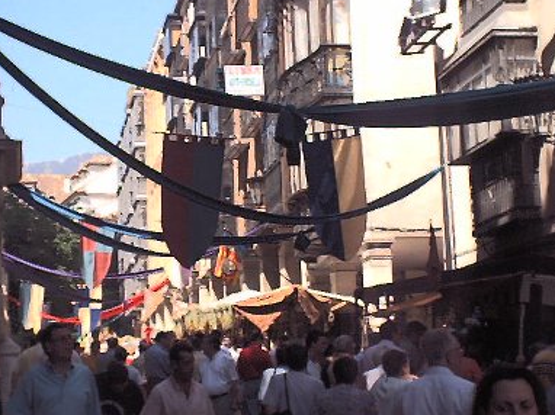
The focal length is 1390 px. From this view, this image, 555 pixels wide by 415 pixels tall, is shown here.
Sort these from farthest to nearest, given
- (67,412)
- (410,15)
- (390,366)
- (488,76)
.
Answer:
(410,15)
(488,76)
(390,366)
(67,412)

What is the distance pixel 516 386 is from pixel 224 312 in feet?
83.6

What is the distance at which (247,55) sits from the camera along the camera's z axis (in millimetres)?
47014

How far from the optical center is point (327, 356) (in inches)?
647

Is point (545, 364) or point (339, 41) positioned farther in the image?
point (339, 41)

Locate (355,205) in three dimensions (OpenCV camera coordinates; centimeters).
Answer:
(107, -3, 1921)

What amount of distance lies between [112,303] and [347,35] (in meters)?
45.5

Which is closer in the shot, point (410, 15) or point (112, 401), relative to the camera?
point (112, 401)

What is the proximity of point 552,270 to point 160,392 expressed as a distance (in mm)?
10272

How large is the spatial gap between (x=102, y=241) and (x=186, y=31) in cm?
5318

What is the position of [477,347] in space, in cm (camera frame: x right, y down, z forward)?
(240, 168, 1683)

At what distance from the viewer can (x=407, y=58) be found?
31.9 metres

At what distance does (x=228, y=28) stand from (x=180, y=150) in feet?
115

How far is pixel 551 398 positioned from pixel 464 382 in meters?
1.05

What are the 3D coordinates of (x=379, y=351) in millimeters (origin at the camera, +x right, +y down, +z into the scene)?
(1073, 1518, 14653)

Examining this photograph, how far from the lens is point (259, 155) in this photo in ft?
143

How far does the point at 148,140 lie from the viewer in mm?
79510

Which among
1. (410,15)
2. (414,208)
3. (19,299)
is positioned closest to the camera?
(410,15)

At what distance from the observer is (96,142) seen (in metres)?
10.4

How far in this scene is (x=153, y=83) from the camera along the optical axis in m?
9.37

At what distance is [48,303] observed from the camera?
68086 millimetres

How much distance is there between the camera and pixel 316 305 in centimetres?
2614
